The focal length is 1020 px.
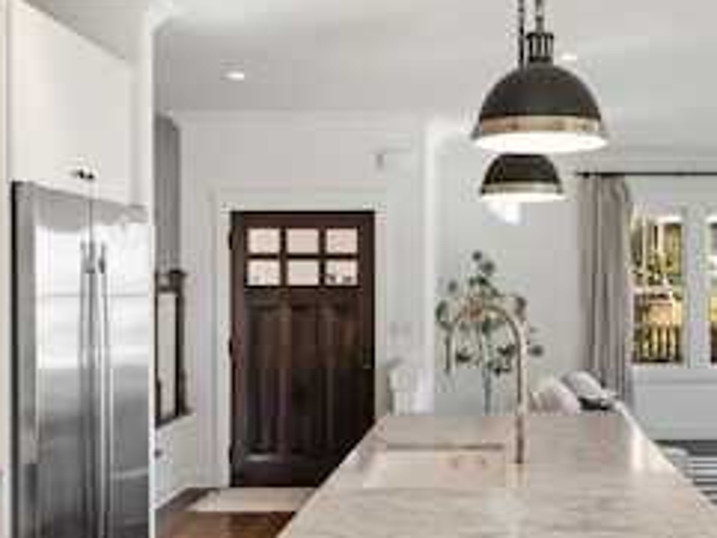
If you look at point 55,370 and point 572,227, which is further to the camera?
point 572,227

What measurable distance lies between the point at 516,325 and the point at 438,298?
5.36 metres

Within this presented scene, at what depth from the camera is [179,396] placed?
7.02 metres

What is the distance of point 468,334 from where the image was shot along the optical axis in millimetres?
7965

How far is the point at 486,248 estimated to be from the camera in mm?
8521

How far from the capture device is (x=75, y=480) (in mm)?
3472

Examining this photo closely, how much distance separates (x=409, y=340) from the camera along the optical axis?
6839 millimetres

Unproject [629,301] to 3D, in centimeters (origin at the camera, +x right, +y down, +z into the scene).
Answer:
(233, 28, 849)

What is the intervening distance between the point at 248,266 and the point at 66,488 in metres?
3.71

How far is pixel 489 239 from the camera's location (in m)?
8.51

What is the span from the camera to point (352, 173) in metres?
6.93

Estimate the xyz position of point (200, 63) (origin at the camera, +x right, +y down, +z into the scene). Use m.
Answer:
(-0.80, -1.07, 5.49)

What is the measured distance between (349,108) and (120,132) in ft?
9.50

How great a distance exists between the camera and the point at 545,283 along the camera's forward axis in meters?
8.48

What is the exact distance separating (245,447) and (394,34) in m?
3.36

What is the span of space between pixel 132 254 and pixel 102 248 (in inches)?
9.6

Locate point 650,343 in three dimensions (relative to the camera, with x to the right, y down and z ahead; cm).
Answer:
(259, 66, 875)

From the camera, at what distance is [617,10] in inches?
170

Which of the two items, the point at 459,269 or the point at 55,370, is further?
the point at 459,269

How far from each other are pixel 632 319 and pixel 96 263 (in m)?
5.95
